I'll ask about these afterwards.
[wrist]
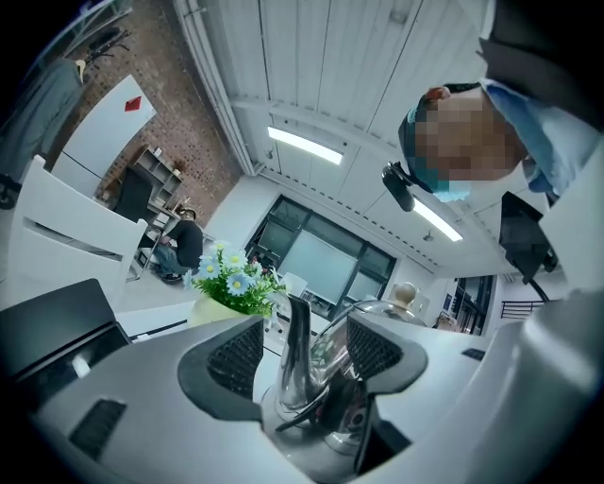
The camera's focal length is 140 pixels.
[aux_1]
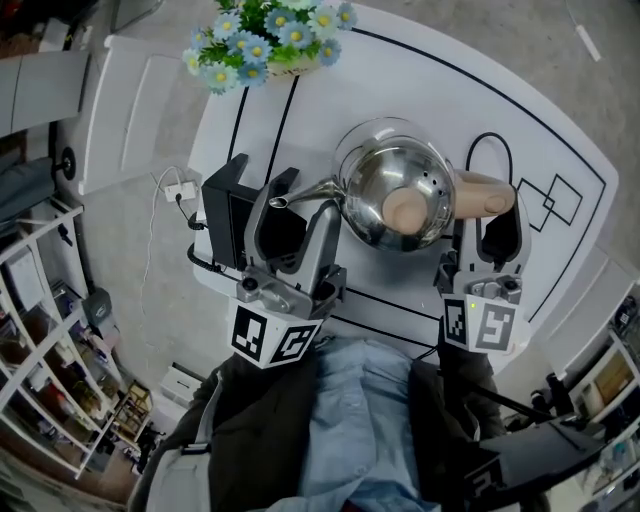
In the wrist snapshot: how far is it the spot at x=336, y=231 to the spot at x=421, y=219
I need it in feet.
about 12.2ft
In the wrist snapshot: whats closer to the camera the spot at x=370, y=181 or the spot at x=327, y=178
the spot at x=370, y=181
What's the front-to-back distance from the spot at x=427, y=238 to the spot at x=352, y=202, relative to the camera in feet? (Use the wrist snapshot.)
about 6.0ft
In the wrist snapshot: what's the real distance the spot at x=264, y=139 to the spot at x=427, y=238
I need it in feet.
about 22.3ft
